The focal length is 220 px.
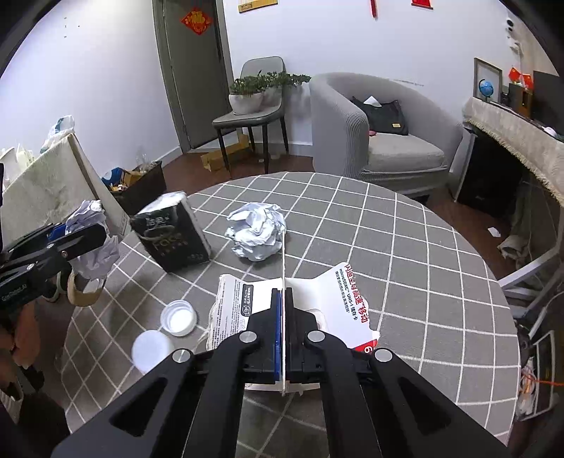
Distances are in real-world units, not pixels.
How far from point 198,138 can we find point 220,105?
50.2 cm

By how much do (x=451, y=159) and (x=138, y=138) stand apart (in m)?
2.40

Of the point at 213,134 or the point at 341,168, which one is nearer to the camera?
the point at 341,168

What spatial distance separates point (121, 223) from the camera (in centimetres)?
57.7

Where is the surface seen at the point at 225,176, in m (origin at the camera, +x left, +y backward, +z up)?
(0.410, -1.504, 0.445)

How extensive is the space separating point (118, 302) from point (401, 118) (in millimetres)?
1341

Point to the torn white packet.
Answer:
[349,302]

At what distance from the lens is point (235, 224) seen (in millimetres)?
195

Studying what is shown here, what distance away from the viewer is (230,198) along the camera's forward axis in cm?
28.9

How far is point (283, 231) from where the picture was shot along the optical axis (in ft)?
0.67

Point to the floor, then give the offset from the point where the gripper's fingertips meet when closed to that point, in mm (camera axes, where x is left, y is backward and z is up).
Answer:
[187,171], offset (832, -1591, 624)

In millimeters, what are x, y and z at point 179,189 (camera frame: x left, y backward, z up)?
(760, -1468, 358)

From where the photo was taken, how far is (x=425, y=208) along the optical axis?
0.24 meters

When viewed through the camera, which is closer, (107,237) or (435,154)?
(107,237)

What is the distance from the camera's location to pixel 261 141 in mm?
1654

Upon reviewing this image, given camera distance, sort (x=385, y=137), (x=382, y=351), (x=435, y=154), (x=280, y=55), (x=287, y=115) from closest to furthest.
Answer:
(x=382, y=351) → (x=435, y=154) → (x=385, y=137) → (x=280, y=55) → (x=287, y=115)

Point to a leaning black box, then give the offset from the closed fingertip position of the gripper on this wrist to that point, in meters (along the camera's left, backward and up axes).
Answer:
(172, 232), offset (0.095, -0.042, 0.041)

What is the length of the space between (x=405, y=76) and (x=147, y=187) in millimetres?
1910

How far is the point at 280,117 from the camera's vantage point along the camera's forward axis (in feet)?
4.12

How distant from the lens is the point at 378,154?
29.39 inches
